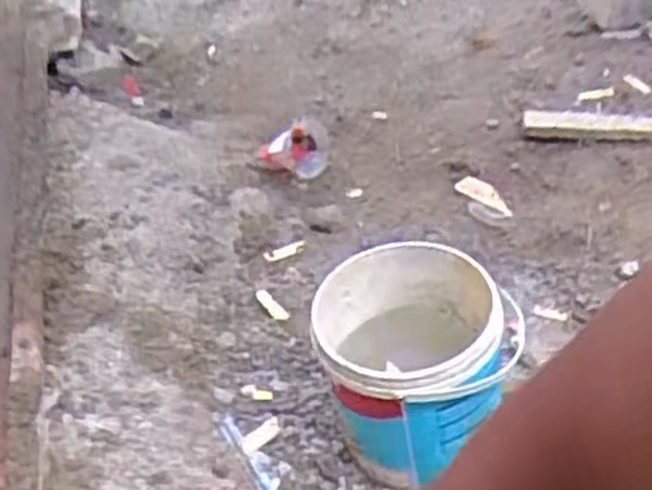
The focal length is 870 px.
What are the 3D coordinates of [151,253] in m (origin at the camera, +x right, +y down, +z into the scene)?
(-0.216, 0.010, 1.080)

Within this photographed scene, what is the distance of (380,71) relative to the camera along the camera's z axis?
1.51 meters

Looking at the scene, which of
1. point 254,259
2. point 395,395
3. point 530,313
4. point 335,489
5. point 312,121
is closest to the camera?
point 395,395

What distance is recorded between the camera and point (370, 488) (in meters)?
0.88

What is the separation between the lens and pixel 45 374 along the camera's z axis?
91.1 cm

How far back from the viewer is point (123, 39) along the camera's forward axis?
1709 mm

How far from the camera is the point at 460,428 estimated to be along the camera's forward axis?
807 millimetres

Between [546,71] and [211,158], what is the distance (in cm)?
61.6

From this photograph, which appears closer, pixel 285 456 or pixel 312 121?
pixel 285 456

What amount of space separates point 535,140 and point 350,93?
1.085ft

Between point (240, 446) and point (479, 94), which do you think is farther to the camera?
point (479, 94)

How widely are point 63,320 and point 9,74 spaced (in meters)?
0.54

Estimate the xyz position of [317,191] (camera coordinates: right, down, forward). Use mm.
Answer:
(-12, -76, 1257)

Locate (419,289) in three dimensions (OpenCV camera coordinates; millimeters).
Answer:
(97, 46, 904)

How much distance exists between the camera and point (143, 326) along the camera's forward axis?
100.9 centimetres

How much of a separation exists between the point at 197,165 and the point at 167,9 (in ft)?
2.22

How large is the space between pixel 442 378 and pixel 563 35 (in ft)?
3.43

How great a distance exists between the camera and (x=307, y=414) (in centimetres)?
95.8

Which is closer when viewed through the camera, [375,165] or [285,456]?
[285,456]

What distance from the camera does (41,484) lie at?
807 millimetres

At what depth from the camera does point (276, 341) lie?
103.9 cm

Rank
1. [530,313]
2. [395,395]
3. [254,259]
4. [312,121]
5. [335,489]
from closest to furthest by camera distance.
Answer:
1. [395,395]
2. [335,489]
3. [530,313]
4. [254,259]
5. [312,121]

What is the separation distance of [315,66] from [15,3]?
2.159 feet
